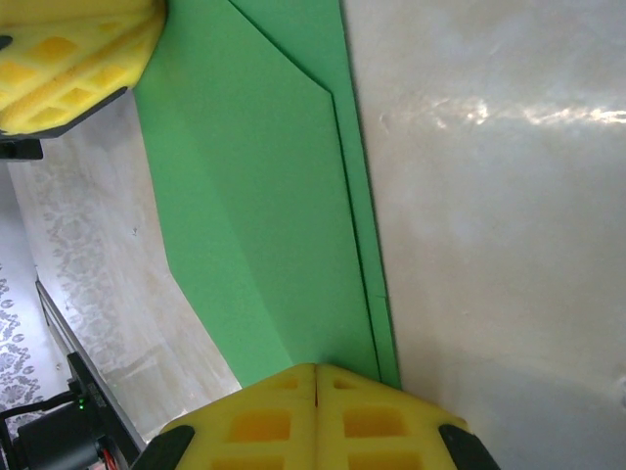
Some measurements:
Operator: Is point (82, 136) less than 47 cm from the camera? Write 1 for yes and 0 for no.
Robot: 1
Operator: Work out how far point (159, 361) is from the camera's viewpoint.
Robot: ~19.7 cm
Operator: Point (496, 90) and point (149, 64): which of them is farther from the lens?
Robot: point (149, 64)
Operator: Let me know the depth of point (157, 352).
Robot: ~19.6 cm
Operator: For point (82, 156) and point (433, 257), which is farther from the camera?
Robot: point (82, 156)
